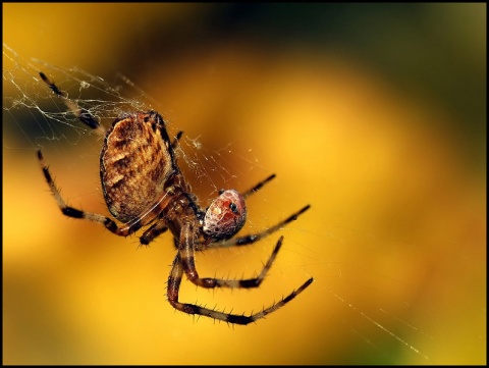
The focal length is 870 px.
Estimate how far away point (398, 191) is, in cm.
12.7
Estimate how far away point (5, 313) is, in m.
0.126
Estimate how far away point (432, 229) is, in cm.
12.5
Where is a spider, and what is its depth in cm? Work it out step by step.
Pixel: (167, 205)
Endpoints: (41, 76), (277, 309)
Size in the image = √((277 - 41)² + (309 - 76)²) = 332 px
Physical size ≈ 3.3 cm
Depth = focal length · physical size / size in the image = 870 · 3.3 / 332 = 8.6 cm
